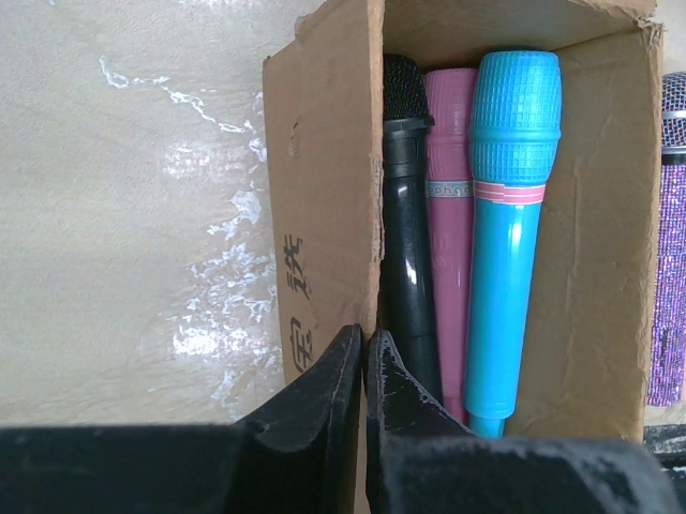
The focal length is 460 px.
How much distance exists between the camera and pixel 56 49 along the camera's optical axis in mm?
262

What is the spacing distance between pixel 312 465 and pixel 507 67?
212mm

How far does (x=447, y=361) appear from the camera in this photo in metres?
0.265

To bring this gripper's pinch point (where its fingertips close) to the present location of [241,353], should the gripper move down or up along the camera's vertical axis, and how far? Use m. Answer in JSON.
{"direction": "down", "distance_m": 0.038}

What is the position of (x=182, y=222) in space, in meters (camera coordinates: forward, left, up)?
(0.287, 0.095, 0.021)

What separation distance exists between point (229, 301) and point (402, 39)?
18.4cm

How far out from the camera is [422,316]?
0.247 metres

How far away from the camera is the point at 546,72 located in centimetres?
20.7

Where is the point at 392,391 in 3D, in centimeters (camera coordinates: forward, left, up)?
(9.0, -1.0, -2.6)

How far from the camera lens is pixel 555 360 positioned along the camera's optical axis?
0.243 meters

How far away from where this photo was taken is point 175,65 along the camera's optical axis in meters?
0.271

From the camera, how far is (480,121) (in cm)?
21.9

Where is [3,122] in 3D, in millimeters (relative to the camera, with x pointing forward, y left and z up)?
(266, 180, 72)

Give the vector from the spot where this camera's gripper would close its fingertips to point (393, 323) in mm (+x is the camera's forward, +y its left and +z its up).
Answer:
(101, -20, -11)

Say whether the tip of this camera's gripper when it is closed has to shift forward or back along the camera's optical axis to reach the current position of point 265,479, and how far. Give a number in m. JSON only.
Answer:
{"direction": "back", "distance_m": 0.107}

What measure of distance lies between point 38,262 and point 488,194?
0.835 ft

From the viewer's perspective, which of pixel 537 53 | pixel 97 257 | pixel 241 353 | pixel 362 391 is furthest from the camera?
pixel 241 353

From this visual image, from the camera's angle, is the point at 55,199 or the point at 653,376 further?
the point at 653,376

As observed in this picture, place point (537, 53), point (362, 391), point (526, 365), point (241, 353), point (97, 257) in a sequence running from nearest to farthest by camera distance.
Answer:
point (362, 391) → point (537, 53) → point (526, 365) → point (97, 257) → point (241, 353)

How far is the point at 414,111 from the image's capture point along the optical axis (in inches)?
8.91

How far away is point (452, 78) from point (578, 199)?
88 millimetres

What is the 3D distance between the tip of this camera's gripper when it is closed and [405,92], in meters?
0.134

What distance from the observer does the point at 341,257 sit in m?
0.165

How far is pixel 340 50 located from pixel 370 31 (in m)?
0.022

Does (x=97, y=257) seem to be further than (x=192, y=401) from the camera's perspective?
No

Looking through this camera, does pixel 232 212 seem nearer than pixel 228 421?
Yes

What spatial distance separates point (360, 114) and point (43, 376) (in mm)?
263
